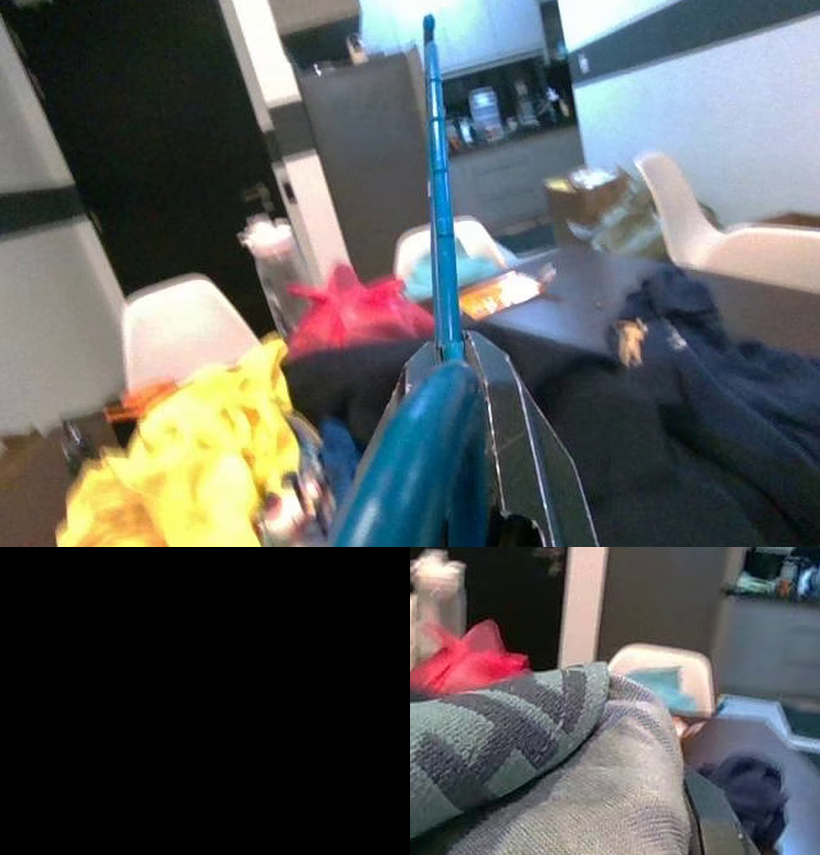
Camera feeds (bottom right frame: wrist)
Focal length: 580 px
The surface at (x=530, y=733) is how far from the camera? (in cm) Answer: 8.4 centimetres
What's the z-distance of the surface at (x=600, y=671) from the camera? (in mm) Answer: 110 millimetres
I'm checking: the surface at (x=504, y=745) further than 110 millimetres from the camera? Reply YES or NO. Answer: NO
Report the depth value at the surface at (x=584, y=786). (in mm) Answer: 85 millimetres
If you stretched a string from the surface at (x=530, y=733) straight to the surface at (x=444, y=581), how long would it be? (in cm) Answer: 78.5 centimetres
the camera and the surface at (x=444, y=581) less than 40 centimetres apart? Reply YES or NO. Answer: NO
